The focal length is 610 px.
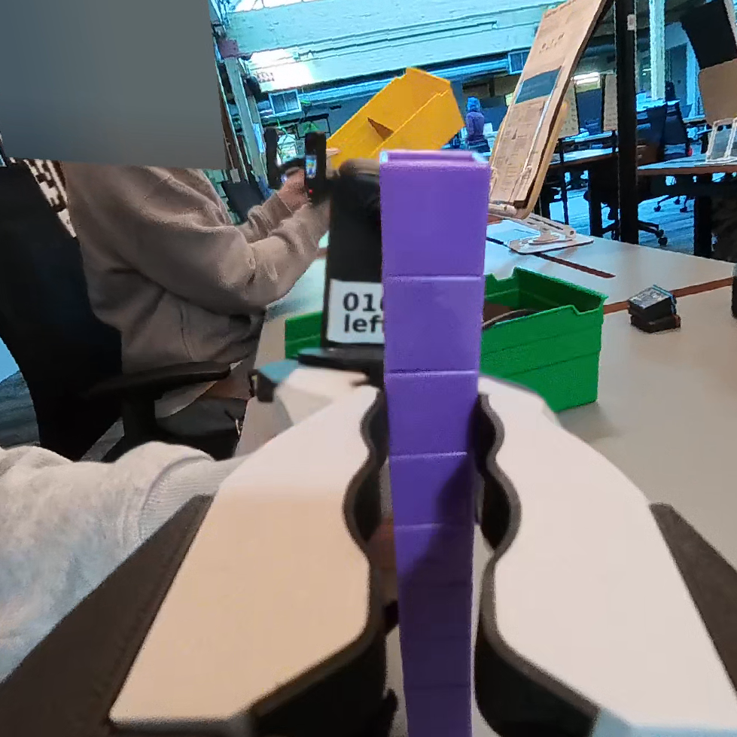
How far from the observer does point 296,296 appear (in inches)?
50.05

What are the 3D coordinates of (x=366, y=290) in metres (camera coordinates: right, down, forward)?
(0.002, -0.033, 0.284)

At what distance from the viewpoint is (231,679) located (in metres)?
0.067

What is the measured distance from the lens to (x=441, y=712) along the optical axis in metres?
0.159

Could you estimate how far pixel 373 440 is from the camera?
0.374 feet

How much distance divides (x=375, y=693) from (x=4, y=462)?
1.256 feet

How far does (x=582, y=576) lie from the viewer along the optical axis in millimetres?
77

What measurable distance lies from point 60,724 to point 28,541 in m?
0.324

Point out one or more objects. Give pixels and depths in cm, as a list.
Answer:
- purple bar (432,294): 11.8 cm
- green bin (541,342): 52.4 cm

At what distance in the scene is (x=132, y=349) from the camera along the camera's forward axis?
3.825ft

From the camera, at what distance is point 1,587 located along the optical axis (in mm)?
346

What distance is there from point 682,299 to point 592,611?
85.4 centimetres

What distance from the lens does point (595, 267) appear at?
1087mm

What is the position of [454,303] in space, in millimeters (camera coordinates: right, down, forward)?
(18, -12, 118)
